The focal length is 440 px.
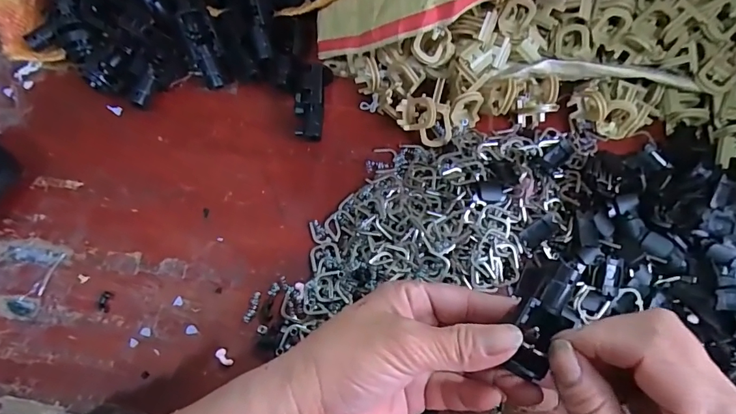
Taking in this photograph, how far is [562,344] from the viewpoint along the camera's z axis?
18.6 centimetres

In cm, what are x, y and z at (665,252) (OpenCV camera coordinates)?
(18.2, 2.8, 27.2)

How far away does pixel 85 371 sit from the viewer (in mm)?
251

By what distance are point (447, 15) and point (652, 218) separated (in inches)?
7.05

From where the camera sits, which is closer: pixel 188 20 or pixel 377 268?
pixel 377 268

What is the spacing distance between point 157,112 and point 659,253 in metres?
0.34

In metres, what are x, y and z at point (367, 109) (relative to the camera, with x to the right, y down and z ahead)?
(-0.001, -0.071, 0.321)

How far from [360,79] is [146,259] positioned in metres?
0.19

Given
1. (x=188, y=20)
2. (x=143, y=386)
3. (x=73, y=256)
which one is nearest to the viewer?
(x=143, y=386)

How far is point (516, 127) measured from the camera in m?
0.32

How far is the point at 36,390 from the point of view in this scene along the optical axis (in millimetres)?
248

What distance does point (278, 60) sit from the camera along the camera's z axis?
30.8cm

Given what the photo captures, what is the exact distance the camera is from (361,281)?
10.45 inches

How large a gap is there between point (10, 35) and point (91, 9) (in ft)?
0.17

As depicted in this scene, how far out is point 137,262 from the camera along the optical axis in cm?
27.6

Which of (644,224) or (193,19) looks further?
(193,19)

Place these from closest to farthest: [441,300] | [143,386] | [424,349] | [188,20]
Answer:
1. [424,349]
2. [441,300]
3. [143,386]
4. [188,20]

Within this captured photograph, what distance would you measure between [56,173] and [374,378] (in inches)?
10.06

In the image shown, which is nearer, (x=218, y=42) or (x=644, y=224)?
(x=644, y=224)

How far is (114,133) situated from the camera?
1.014 feet

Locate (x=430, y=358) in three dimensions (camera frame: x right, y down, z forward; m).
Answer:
(0.027, 0.065, 0.191)

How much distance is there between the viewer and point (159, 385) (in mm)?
249

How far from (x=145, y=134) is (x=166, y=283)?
0.356 ft
